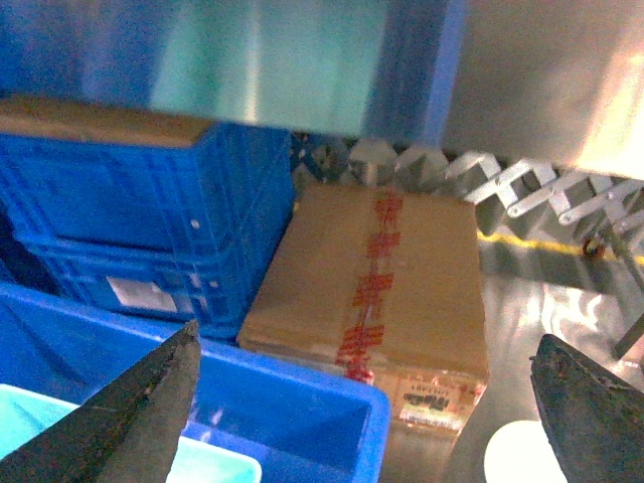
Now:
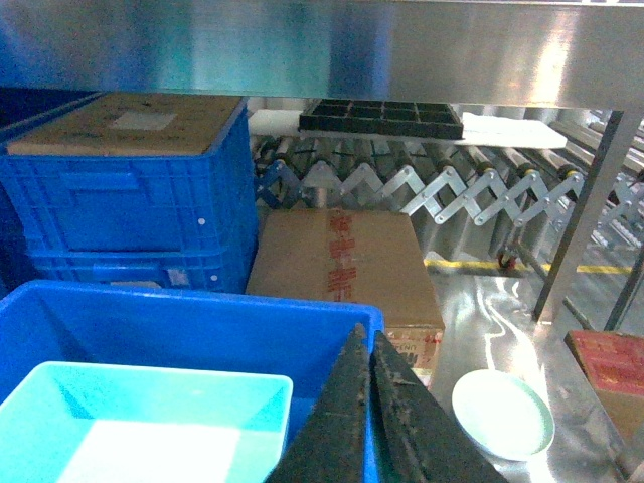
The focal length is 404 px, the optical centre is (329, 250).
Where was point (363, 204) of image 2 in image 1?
[421, 183]
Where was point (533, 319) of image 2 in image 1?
[613, 356]
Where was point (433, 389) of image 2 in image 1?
[464, 431]
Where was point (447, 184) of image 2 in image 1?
[531, 170]
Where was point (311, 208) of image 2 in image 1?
[357, 184]
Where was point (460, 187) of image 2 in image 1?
[548, 176]
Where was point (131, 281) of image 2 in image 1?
[122, 277]
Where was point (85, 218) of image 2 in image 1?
[66, 206]
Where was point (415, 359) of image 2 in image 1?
[446, 403]
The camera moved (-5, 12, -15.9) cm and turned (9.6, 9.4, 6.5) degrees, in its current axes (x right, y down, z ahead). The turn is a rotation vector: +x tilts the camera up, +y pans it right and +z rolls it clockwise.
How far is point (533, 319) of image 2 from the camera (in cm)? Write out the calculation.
In image 1: (613, 356)
Lens distortion: small
Corrected for the turn = (613, 356) rotated by (-9.6, -9.4, -6.5) degrees = (548, 389)
Parallax in y = 389 - 319 = 70 px
Pixels from centre = 389 - 250 = 139 px
Depth = (focal length * move down - pixels from centre * move ahead) / parallax = (404 * 12 - 139 * (-15.9)) / 70 = (4848 - (-2210.1)) / 70 = 7058.1 / 70 = 100.8 cm
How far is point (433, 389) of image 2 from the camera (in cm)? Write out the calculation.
In image 1: (464, 431)
Lens distortion: small
Corrected for the turn = (464, 431) rotated by (-9.6, -9.4, -6.5) degrees = (426, 494)
Parallax in y = 494 - 389 = 105 px
Pixels from centre = 494 - 250 = 244 px
Depth = (focal length * move down - pixels from centre * move ahead) / parallax = (404 * 12 - 244 * (-15.9)) / 105 = (4848 - (-3879.6)) / 105 = 8727.6 / 105 = 83.1 cm
